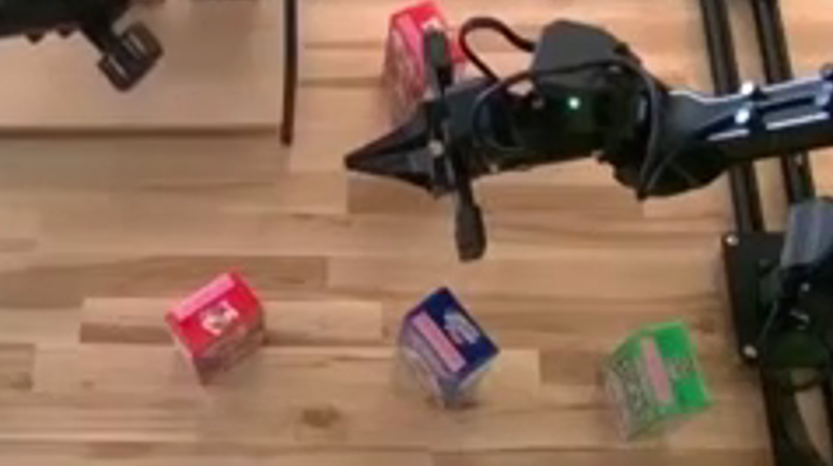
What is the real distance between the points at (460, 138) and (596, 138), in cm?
12.2
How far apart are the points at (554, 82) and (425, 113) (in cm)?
12.2
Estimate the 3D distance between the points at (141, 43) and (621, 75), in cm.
38.4
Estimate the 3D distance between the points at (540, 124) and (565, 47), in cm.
8.0
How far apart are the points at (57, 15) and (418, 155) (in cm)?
31.1
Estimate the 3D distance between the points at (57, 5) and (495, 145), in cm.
36.2
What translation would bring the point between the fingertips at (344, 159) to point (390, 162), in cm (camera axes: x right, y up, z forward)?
3.5, -0.2, -1.7
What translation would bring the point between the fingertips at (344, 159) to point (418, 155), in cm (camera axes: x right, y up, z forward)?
5.6, 0.3, -2.8
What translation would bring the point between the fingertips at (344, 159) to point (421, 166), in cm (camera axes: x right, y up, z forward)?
5.9, -0.5, -3.2
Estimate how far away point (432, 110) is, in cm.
89.1
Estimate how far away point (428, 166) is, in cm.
87.1
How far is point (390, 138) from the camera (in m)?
0.898
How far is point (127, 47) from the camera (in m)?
0.934
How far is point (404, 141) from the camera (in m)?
0.902
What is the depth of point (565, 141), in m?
0.870
